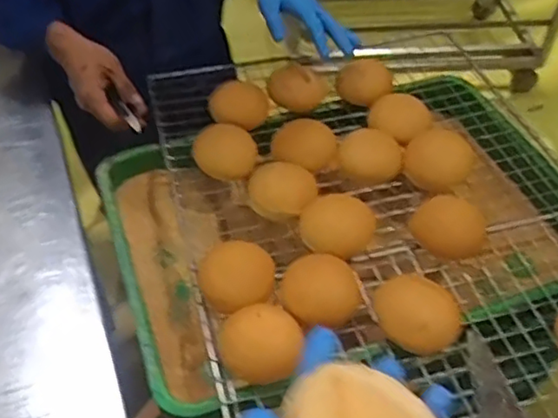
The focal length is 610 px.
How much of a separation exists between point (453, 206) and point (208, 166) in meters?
0.334

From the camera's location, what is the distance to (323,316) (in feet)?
2.277

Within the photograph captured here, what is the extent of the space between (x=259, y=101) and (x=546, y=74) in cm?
189.4

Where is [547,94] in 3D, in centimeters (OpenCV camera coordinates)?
(108.2, -46.2, 253.2)

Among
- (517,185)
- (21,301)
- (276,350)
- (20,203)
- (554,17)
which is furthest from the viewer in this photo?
(554,17)

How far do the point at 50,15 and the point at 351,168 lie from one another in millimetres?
513

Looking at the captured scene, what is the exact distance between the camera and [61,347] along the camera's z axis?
2.179ft

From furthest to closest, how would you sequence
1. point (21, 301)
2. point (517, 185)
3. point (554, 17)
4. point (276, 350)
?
point (554, 17)
point (517, 185)
point (21, 301)
point (276, 350)

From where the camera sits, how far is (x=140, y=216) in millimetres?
881

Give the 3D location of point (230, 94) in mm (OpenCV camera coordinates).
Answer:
(-74, -174, 924)

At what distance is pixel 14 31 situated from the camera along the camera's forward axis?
93.5cm

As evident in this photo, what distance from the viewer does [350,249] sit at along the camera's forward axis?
30.73 inches

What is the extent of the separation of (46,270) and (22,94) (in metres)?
0.382

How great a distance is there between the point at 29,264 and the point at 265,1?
1.687ft

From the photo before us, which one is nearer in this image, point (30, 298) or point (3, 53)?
point (30, 298)

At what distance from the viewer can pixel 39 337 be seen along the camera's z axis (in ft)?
2.205

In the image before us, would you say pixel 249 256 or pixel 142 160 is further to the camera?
pixel 142 160

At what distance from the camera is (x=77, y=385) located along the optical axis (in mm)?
626

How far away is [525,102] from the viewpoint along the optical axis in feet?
7.839

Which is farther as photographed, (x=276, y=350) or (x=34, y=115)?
(x=34, y=115)

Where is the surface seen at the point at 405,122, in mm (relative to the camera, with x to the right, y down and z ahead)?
(187, -128, 917)

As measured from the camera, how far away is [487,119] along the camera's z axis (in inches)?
36.83

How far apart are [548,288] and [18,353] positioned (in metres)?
0.615
